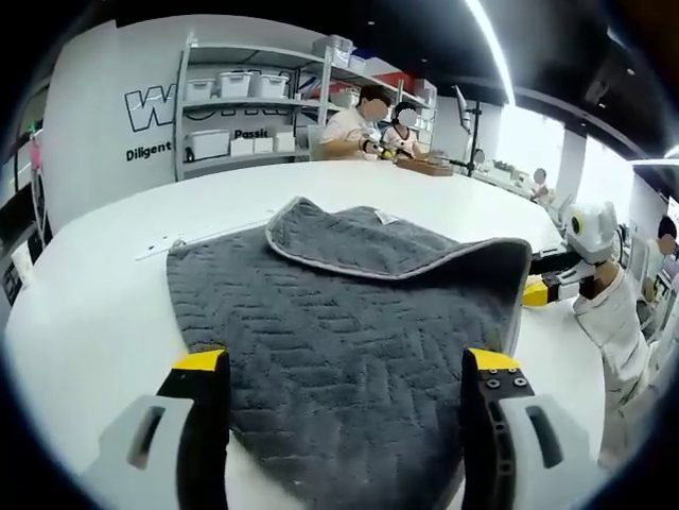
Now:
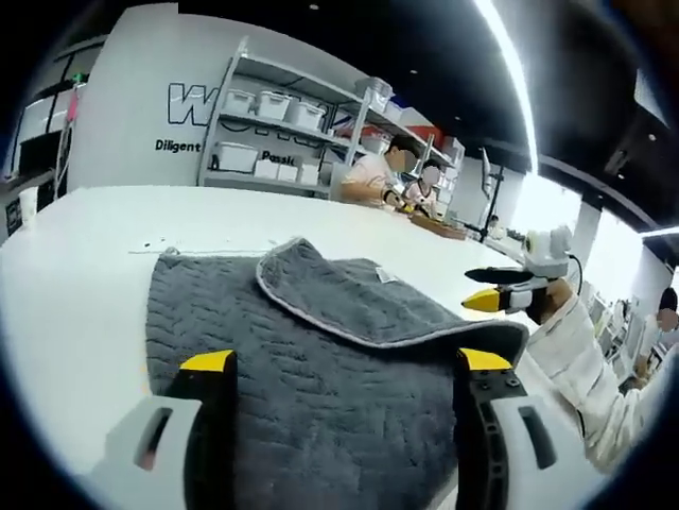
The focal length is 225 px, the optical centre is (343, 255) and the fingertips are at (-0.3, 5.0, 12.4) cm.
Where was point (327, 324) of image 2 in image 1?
[346, 268]
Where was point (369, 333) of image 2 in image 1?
[386, 268]
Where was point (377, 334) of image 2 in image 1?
[393, 268]
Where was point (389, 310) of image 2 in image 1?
[399, 246]
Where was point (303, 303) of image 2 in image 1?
[319, 254]
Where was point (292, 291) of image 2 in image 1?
[305, 247]
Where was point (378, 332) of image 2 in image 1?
[394, 266]
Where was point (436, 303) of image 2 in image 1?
[438, 234]
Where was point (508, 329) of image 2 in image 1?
[511, 247]
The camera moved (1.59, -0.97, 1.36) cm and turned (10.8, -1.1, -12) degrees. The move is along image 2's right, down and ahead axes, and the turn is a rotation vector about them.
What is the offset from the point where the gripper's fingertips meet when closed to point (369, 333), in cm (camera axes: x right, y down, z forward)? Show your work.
In image 1: (386, 268)
Lens distortion: too large to triangulate
Depth: about 21.2 cm
Right of the camera: about 2.6 cm
Down from the camera: about 7.7 cm
Offset = (right, down, depth) - fingertips = (2.6, 7.7, 21.2) - (-0.3, 5.0, 12.4) = (2.9, 2.7, 8.8) cm
Between the fingers? no
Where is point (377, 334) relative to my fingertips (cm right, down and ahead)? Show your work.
In image 1: (393, 268)
Lens distortion: small
With the camera's turn undone = (393, 268) rotated by (-10.8, 1.1, 12) degrees = (391, 323)
Parallax in x = 391 - 377 = 14 px
Pixels from centre = 391 - 343 = 48 px
Depth = (focal length * move right - pixels from centre * move ahead) / parallax = (225 * 1.59 - 48 * 1.36) / 14 = (357.75 - 65.28) / 14 = 292.47 / 14 = 20.9 cm
Right of the camera: about 3.3 cm
Down from the camera: about 7.7 cm
Offset = (right, down, depth) - fingertips = (3.3, 7.7, 20.9) - (-0.3, 5.0, 12.4) = (3.6, 2.7, 8.5) cm
Between the fingers? no
